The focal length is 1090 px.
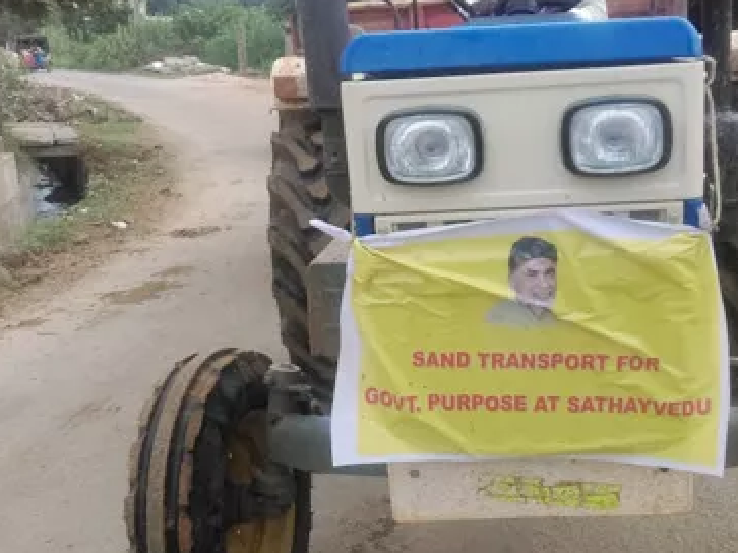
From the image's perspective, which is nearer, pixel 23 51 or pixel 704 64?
pixel 704 64

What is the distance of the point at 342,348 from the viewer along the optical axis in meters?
2.49

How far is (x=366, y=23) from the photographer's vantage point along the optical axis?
587 centimetres

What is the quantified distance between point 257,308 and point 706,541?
3.73 m

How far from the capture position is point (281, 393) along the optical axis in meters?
2.89

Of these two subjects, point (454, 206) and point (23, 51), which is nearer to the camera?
point (454, 206)

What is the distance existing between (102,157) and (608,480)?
13.3m

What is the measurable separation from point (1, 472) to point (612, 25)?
3.19 metres

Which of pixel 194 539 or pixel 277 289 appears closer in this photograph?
pixel 194 539

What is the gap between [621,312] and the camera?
229cm

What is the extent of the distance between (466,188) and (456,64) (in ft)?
0.90

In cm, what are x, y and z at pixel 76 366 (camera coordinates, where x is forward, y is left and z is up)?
(580, 151, -47)

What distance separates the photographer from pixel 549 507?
245 centimetres

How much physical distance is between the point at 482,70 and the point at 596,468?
0.93 metres

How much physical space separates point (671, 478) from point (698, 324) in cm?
37

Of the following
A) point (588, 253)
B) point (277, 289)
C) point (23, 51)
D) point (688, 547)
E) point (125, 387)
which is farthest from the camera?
point (23, 51)

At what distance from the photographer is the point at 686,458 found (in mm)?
2339

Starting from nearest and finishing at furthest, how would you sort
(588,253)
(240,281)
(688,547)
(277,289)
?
1. (588,253)
2. (688,547)
3. (277,289)
4. (240,281)

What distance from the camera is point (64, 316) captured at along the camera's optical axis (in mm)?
6938

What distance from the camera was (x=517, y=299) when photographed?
2322mm

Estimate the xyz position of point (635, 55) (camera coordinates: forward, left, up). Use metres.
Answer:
(2.33, -0.58, 0.48)

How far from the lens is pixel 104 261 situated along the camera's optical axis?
885cm

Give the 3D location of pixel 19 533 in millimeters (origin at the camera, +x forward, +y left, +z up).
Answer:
(3891, 1212, -895)
